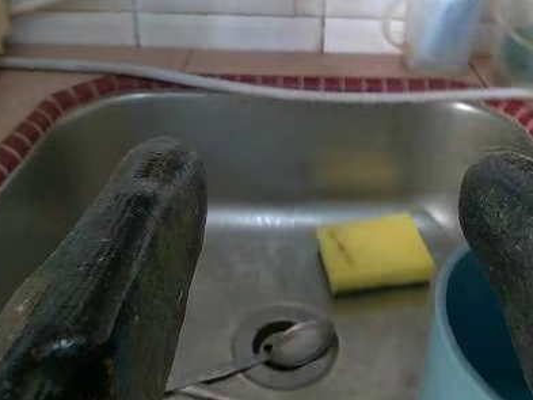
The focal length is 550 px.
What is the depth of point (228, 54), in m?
0.552
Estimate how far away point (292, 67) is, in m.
0.532
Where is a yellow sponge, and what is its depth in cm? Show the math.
Position in the image: (374, 254)
Opposite edges: (322, 263), (426, 245)
Size in pixels = √((426 − 322)² + (263 − 245)²) = 106 px
Physical size ≈ 9.8 cm
Depth = focal length × physical size ÷ size in pixels = 550 × 9.8 ÷ 106 = 50.8 cm
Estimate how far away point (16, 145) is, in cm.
39.5
